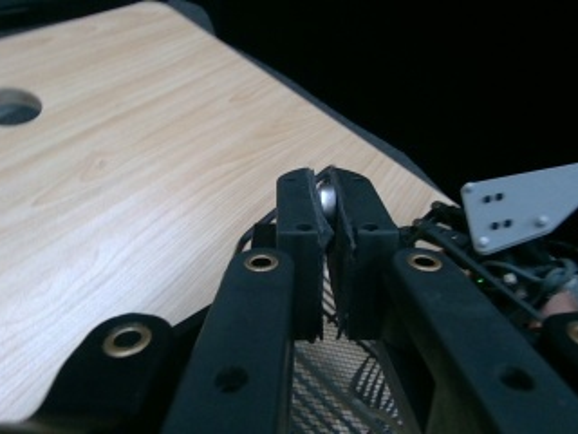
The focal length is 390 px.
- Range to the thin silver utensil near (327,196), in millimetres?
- Looks like 108 millimetres.
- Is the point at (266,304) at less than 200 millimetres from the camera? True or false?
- true
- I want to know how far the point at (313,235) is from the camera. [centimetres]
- I'd say 8.5 centimetres.
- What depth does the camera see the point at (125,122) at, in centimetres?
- It's about 36.5 centimetres away.
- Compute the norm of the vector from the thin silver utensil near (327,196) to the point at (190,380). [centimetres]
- 6.7 centimetres
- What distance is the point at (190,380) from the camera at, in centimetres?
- 5.2 centimetres.
